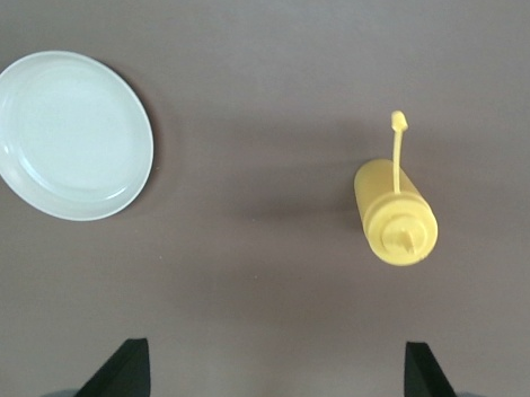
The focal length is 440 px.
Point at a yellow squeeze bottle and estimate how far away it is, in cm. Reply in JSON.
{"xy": [398, 219], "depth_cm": 37.1}
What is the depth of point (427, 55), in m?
0.491
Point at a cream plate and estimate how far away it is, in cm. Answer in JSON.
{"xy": [67, 130], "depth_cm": 52.2}
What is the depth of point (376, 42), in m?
0.489
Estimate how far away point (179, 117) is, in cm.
51.9
